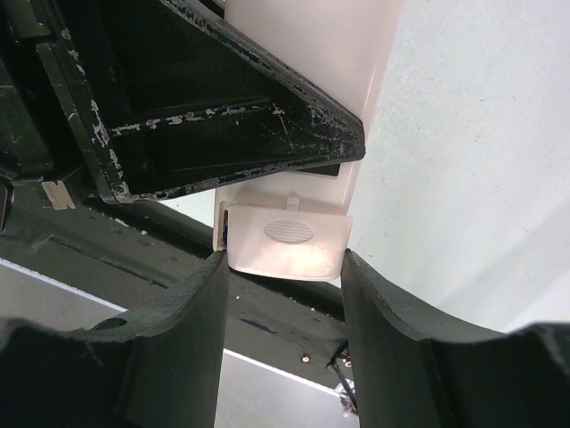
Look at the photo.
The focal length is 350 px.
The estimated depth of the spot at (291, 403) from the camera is 51.2 centimeters.
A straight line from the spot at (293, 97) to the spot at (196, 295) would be 6.6 centimeters long.
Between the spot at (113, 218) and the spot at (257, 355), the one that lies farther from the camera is the spot at (257, 355).
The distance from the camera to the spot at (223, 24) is 9.9 centimeters.
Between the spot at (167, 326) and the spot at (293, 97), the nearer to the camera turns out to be the spot at (167, 326).
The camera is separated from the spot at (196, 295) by 9.5 centimeters.
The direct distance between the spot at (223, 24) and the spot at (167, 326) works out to 8.2 centimeters.
